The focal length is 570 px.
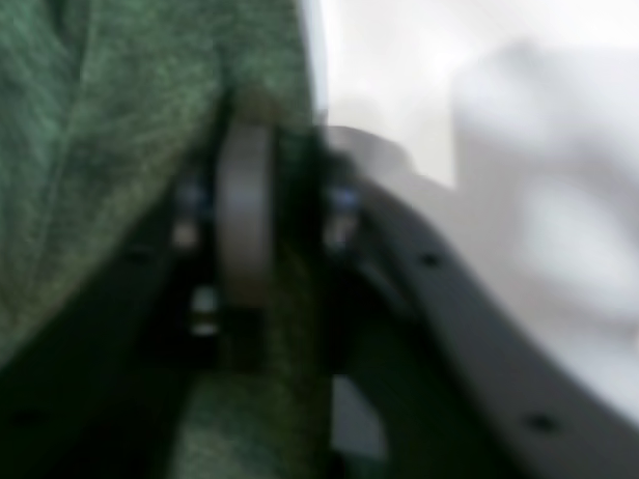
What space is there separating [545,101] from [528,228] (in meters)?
0.03

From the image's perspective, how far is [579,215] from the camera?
11.5cm

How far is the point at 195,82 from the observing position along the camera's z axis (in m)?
0.10

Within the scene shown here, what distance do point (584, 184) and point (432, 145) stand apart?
3.0 centimetres

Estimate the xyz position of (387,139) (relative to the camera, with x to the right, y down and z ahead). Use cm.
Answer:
(1.3, -2.0, 11.2)

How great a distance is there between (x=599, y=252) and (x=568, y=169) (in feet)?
0.06

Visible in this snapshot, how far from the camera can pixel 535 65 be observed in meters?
0.11

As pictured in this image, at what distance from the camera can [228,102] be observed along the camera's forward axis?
99 millimetres

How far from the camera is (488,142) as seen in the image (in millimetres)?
112

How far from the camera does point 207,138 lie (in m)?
0.10

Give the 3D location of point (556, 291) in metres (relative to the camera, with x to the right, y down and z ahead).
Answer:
(0.048, 0.011, 0.121)

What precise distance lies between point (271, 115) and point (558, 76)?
0.05 m

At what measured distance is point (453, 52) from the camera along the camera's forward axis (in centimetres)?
10.7

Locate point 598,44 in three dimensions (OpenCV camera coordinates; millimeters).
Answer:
(50, -35, 104)

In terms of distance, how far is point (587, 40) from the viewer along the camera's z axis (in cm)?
10.4

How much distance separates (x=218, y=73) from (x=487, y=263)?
0.07 meters

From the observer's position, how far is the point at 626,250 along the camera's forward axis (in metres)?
0.12
